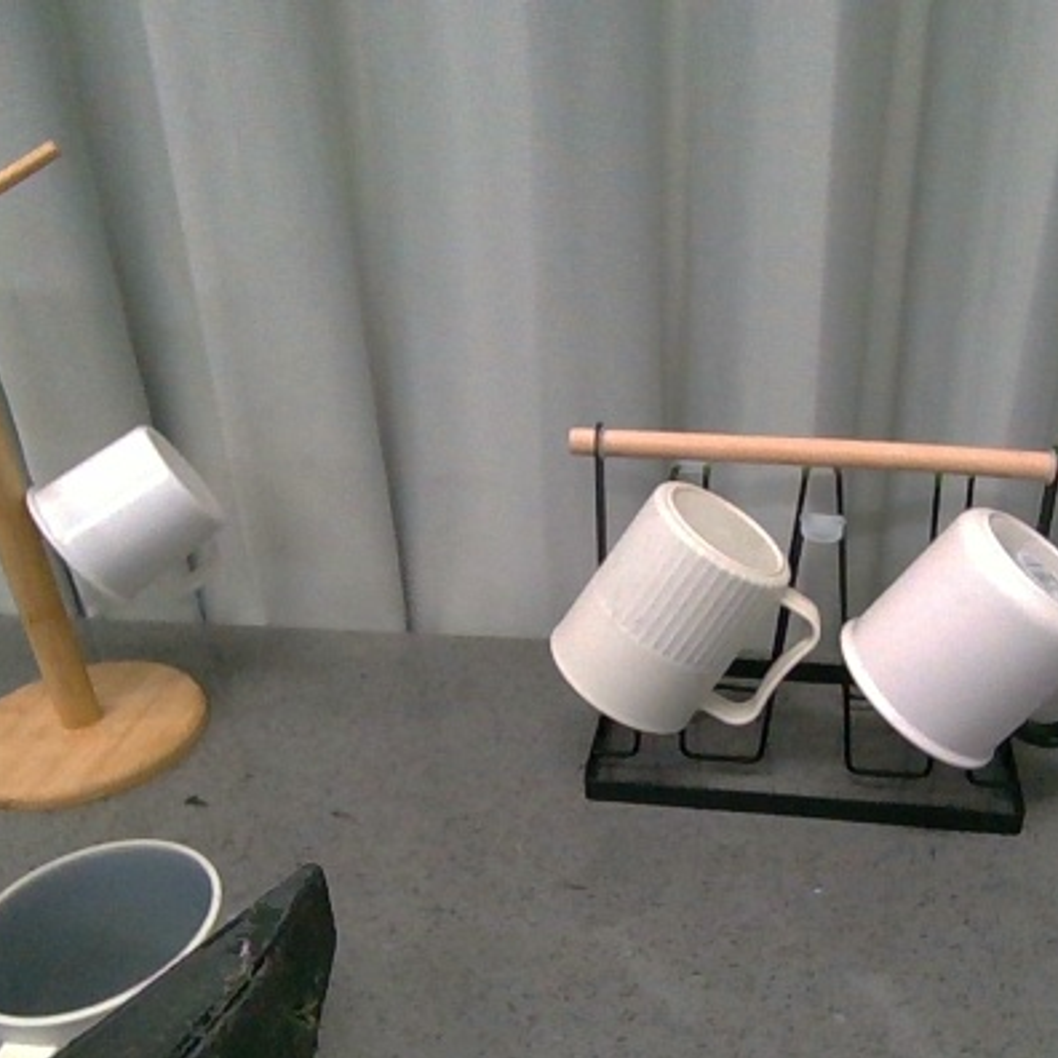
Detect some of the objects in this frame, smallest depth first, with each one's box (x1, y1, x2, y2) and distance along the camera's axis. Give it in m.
1. white mug: [550, 481, 820, 735]; 0.480 m
2. white mug: [27, 425, 224, 601]; 0.531 m

